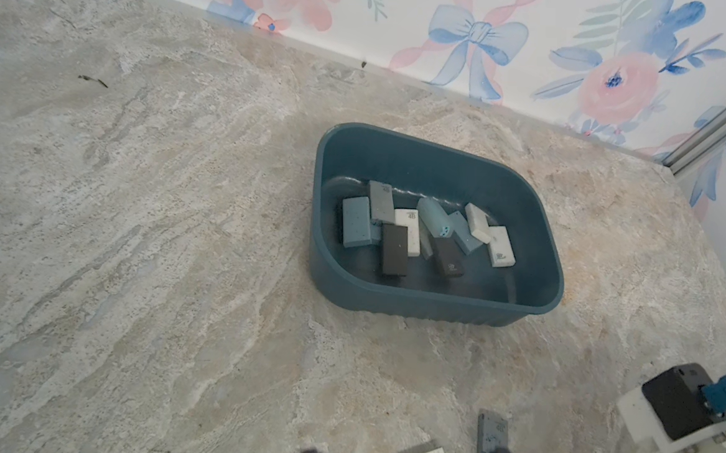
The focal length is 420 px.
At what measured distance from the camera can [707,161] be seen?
719mm

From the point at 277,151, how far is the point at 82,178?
15.7cm

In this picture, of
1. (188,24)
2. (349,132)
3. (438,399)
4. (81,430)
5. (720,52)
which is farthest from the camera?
(720,52)

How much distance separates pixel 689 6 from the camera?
1.752 ft

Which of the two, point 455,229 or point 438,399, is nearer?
point 438,399

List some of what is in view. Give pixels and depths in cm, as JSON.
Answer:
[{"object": "storage box", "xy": [400, 299], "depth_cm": 32.6}]

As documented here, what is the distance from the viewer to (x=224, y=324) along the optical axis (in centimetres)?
32.7

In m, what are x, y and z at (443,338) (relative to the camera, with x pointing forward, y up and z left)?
(0.382, -0.098, -0.076)

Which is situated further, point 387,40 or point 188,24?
point 387,40

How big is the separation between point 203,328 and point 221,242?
6.9 cm

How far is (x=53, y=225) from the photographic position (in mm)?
326

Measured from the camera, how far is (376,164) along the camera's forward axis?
42.7cm

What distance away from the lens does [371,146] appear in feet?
1.340

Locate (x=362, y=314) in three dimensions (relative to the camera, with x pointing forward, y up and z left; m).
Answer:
(0.368, -0.072, -0.001)

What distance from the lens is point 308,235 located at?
0.390 metres

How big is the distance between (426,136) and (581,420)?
13.47 inches

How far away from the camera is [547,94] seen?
2.110ft

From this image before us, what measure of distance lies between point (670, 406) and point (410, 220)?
0.253 metres
